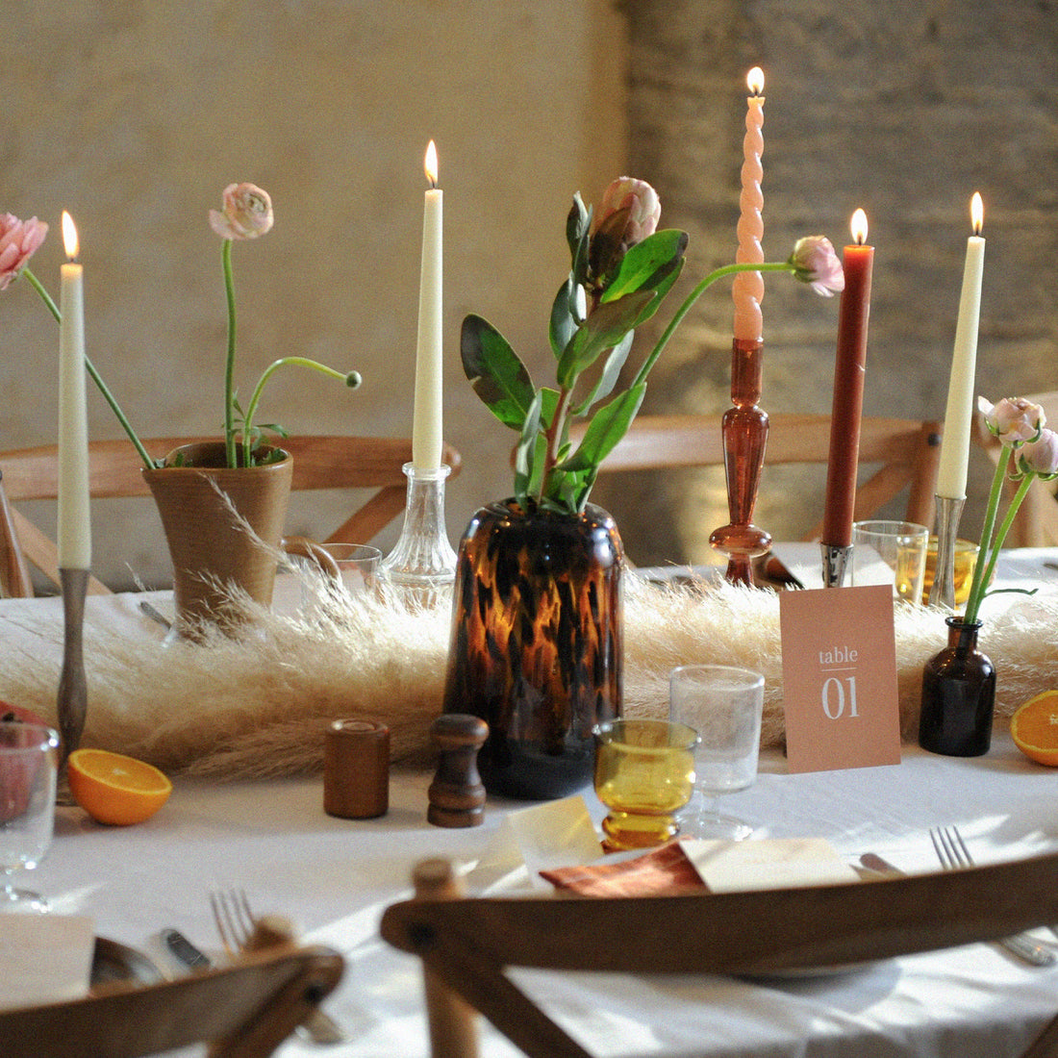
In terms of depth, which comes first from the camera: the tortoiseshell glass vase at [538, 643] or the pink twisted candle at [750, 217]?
The tortoiseshell glass vase
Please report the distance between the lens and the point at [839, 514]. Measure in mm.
1609 millimeters
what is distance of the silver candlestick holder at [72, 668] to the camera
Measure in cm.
144.2 centimeters
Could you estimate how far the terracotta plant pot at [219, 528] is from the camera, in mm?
1609 millimeters
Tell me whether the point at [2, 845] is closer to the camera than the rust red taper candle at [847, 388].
Yep
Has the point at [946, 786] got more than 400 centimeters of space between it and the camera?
Nope
